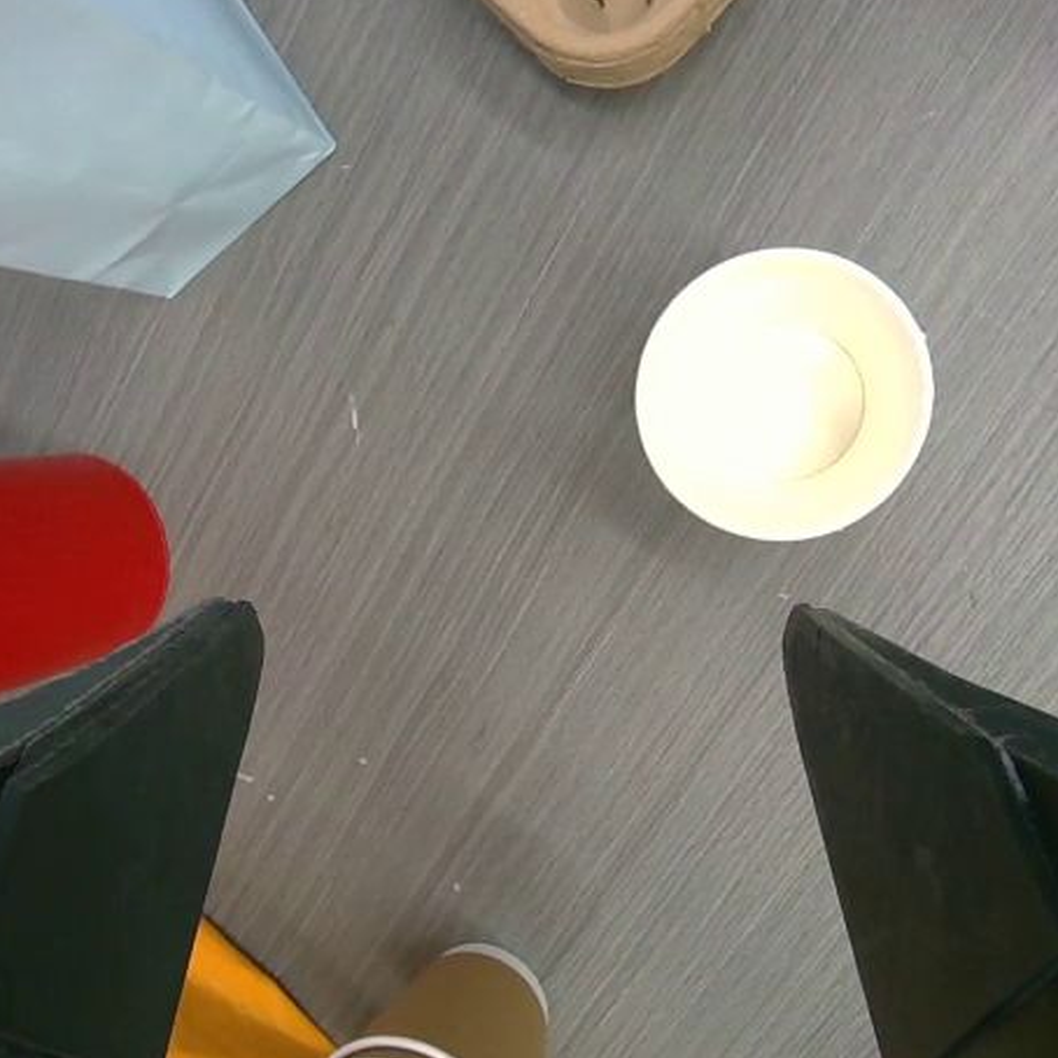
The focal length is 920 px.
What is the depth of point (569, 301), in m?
0.39
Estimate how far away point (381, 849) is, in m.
0.44
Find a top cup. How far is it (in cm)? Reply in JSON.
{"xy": [784, 376], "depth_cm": 35.9}
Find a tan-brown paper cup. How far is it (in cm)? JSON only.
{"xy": [478, 1005], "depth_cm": 37.3}
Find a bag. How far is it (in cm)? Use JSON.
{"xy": [80, 113], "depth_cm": 29.7}
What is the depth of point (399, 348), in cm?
40.9
